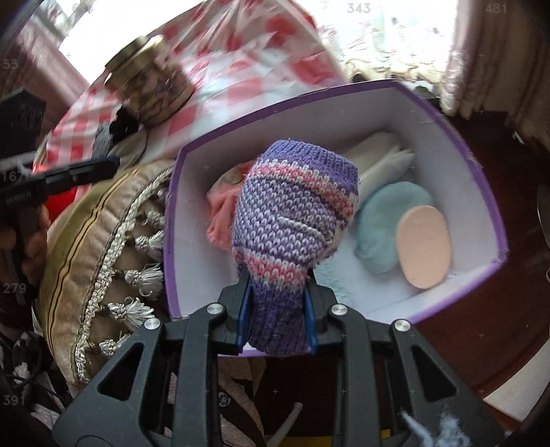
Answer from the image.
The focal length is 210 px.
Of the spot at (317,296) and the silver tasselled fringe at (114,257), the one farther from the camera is the silver tasselled fringe at (114,257).
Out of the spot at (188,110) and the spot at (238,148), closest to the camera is the spot at (238,148).
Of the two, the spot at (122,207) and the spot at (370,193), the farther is the spot at (370,193).
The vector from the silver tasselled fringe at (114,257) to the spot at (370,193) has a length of 30.5 cm.
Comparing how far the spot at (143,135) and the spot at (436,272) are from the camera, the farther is the spot at (143,135).
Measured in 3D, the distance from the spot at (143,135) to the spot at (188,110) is 10.2 cm.
